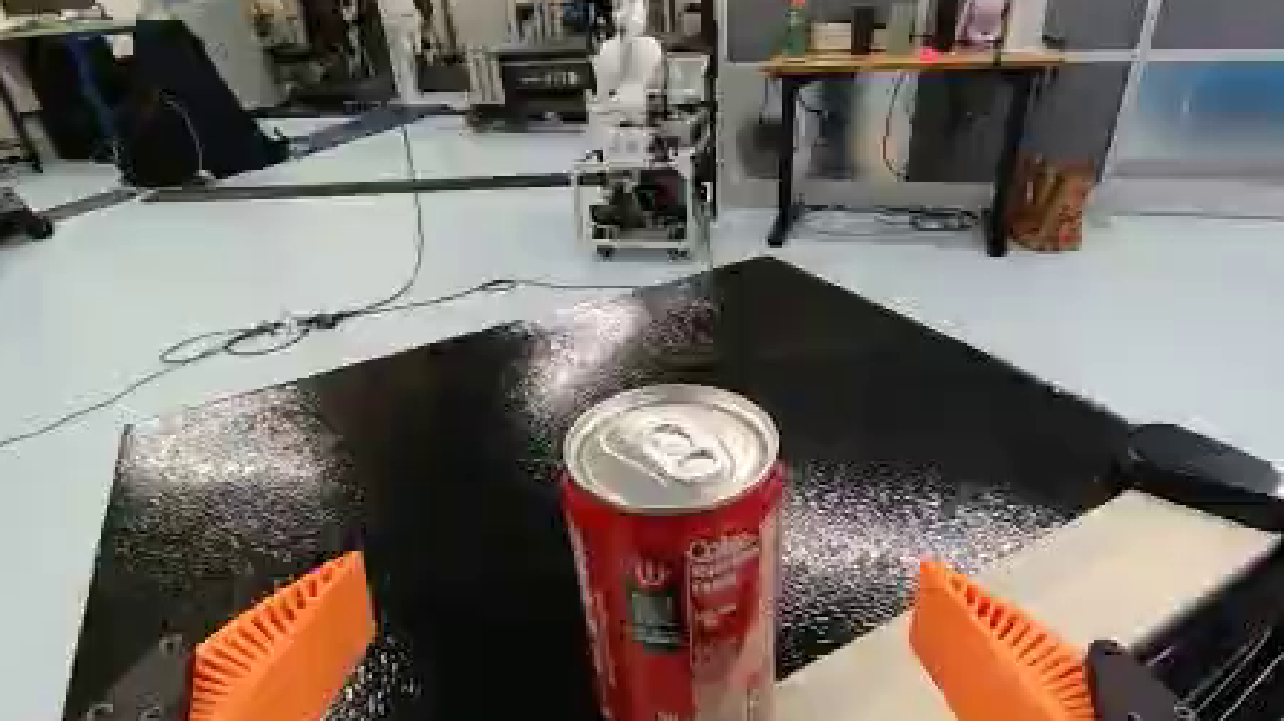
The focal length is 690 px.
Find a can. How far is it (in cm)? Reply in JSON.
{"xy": [673, 477], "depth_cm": 16.1}
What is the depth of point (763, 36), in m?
3.146
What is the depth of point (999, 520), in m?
0.298
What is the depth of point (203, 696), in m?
0.125
